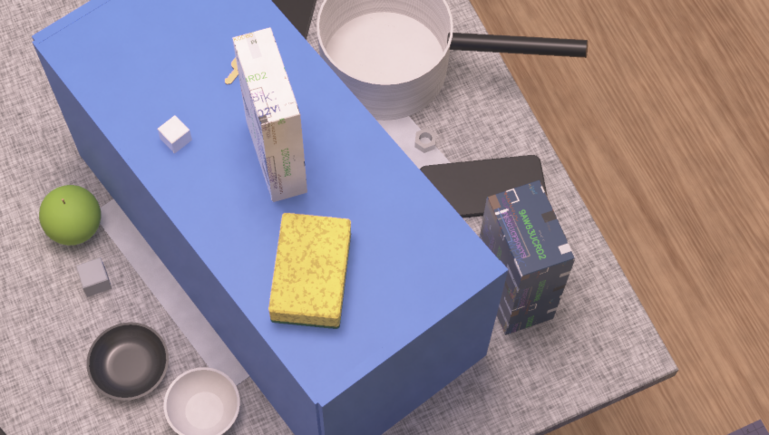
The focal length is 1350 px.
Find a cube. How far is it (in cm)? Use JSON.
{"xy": [93, 276], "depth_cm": 160.6}
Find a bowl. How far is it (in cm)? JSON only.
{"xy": [127, 361], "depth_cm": 159.1}
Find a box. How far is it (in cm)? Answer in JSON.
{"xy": [527, 255], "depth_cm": 145.2}
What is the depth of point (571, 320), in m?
1.624
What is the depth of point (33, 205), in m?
1.678
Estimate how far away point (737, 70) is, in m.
2.788
